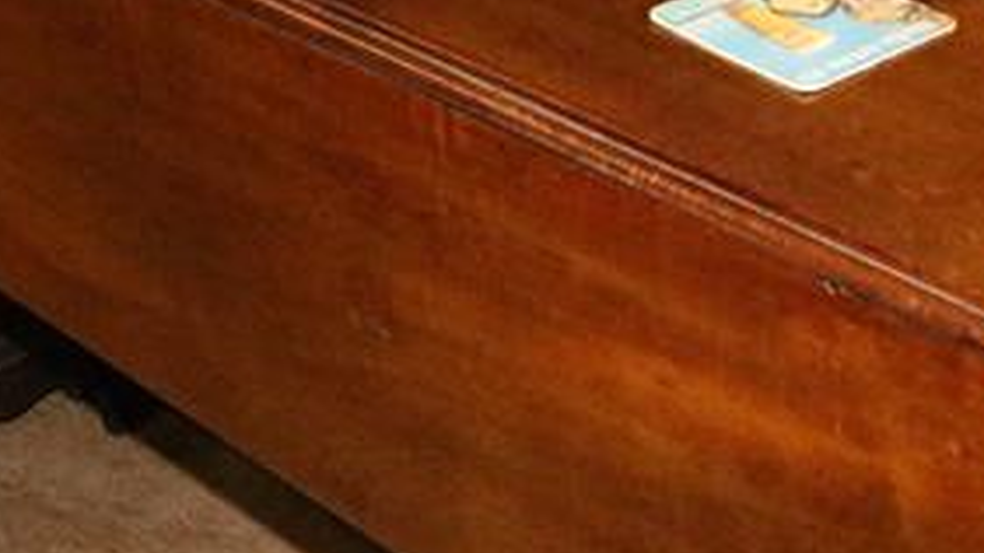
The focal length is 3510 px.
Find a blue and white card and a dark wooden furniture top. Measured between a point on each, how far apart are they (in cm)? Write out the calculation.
Blue and white card: at (803, 26), depth ≈ 159.9 cm
Dark wooden furniture top: at (569, 208), depth ≈ 154.6 cm
Difference across the image ≈ 13.9 cm
Depth difference = 159.9 - 154.6 = 5.3 cm
Distance = √(difference across the image² + depth difference²) = √(13.9² + 5.3²) = 14.9 cm
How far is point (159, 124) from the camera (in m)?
1.748
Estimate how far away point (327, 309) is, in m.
1.707
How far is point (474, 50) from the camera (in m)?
1.593
